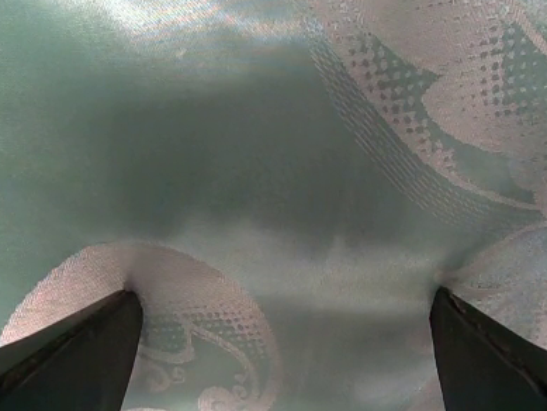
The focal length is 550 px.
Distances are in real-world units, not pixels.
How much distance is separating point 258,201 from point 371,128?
0.030 metres

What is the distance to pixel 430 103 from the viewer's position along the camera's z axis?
4.39 inches

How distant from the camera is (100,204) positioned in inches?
5.02

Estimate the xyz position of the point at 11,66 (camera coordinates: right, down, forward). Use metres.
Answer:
(-0.051, -0.027, 0.112)

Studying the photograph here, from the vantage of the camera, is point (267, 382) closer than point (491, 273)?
No

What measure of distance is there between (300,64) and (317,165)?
2.2 centimetres

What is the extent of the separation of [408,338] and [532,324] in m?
0.033

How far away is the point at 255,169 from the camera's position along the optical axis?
0.120 metres

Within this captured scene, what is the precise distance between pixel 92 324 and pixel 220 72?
0.197ft

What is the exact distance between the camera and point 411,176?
12.0 cm

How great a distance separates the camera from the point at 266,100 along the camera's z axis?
0.113 meters

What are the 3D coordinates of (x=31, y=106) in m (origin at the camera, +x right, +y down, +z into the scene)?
(-0.049, -0.020, 0.116)

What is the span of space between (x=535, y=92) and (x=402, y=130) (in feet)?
0.089

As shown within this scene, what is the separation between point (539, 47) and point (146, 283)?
0.103m

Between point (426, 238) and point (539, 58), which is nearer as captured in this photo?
point (539, 58)

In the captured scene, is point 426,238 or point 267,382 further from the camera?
point 267,382

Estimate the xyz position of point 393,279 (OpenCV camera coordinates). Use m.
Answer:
(0.030, 0.018, 0.135)

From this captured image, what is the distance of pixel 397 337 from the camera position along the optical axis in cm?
14.6

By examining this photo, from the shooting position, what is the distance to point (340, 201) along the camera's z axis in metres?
0.124

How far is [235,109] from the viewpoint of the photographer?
0.114 metres

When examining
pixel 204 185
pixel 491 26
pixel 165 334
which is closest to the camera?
pixel 491 26

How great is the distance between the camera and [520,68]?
0.349 ft

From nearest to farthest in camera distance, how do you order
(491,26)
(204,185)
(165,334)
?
(491,26)
(204,185)
(165,334)
